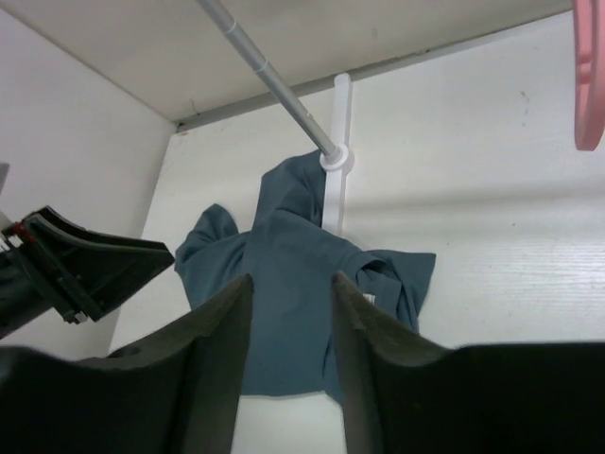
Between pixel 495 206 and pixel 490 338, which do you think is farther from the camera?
pixel 495 206

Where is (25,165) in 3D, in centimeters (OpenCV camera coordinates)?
(-56.5, -13.0, 74.9)

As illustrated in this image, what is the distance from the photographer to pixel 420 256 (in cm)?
54.1

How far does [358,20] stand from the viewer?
65.1 cm

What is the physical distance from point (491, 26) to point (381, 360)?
728mm

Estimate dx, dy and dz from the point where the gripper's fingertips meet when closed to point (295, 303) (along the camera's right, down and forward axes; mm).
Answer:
(-9, 95, 432)

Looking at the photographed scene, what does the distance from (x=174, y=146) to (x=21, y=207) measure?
1.244 ft

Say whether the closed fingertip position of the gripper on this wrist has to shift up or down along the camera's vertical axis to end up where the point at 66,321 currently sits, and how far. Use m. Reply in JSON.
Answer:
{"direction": "down", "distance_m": 0.057}

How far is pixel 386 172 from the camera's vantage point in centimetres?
62.4

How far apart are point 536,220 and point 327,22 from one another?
1.578 feet

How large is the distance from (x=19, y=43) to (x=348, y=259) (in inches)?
30.73

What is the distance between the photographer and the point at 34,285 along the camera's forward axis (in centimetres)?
29.4

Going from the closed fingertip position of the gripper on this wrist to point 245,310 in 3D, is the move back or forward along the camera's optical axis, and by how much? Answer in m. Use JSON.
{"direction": "back", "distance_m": 0.019}

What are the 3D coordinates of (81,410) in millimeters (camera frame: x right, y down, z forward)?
(-25, 20, 41)

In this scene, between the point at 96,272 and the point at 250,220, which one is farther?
the point at 250,220

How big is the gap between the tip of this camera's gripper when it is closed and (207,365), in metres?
0.072

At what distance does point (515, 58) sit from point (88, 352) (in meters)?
1.042

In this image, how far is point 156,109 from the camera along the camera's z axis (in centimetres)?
99.2

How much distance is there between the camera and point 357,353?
0.081 meters

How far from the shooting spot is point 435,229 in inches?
21.52

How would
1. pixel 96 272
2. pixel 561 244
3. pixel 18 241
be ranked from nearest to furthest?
pixel 18 241
pixel 96 272
pixel 561 244

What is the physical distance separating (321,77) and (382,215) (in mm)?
368

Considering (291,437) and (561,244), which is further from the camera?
(291,437)

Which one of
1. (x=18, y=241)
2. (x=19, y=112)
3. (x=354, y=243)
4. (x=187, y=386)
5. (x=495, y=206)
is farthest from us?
(x=19, y=112)

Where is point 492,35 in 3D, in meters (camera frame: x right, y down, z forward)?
(0.313, -0.324, 0.616)

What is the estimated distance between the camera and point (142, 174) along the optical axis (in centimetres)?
96.3

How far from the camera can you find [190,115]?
99.8 centimetres
